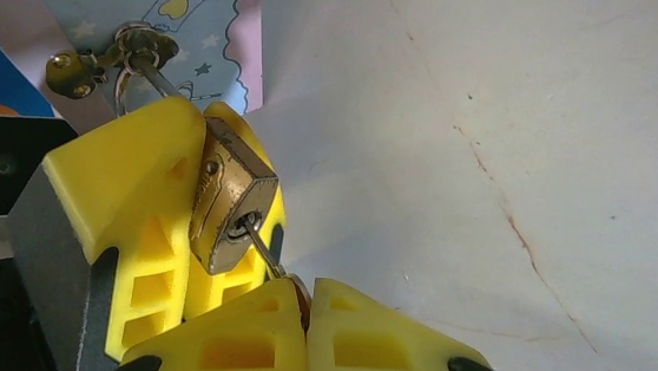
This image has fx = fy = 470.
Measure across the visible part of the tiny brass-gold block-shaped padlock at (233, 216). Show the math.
Real span: about 3.3 cm
Edge pixels: (232, 269), (236, 132)
Span in the image = sqrt((236 - 232)^2 + (269 - 132)^2) = 137 px
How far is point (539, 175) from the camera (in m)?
0.093
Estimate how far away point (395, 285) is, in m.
0.166
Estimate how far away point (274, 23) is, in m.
0.182
